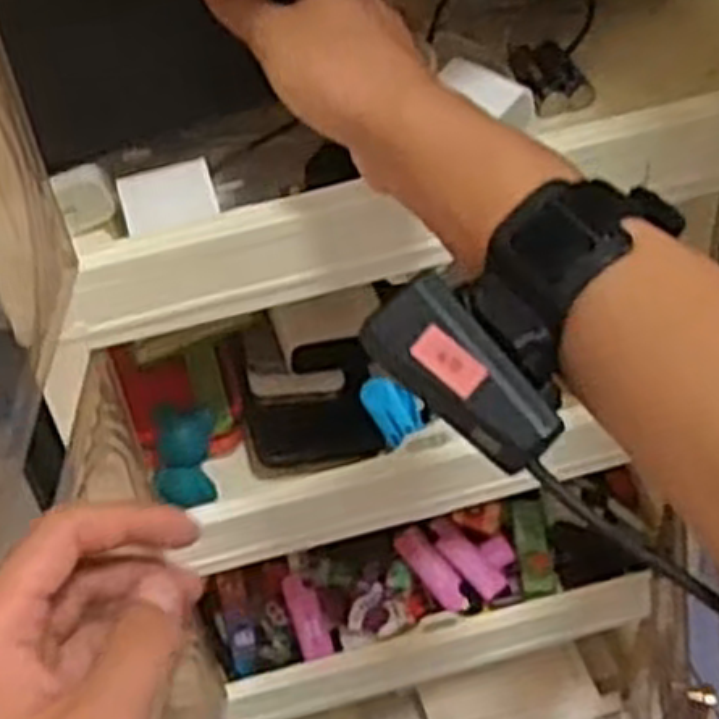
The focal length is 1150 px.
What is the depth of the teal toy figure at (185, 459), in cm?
64.7
